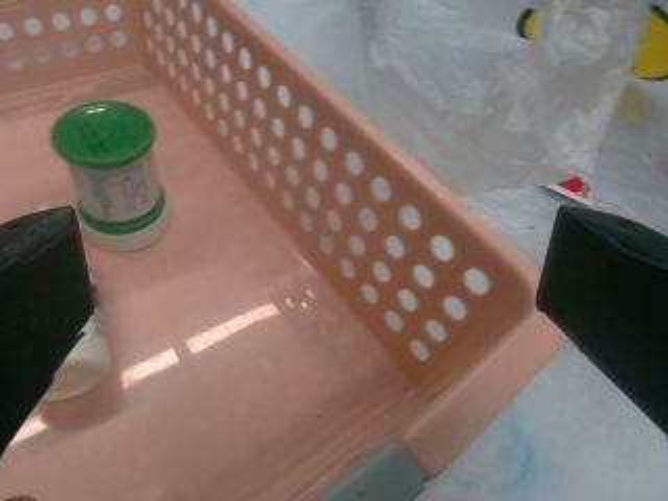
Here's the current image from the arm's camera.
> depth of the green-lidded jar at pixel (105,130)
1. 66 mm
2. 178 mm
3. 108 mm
2
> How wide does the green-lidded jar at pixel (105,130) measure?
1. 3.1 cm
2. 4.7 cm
1
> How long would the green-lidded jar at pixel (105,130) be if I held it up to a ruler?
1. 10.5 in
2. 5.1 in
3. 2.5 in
3
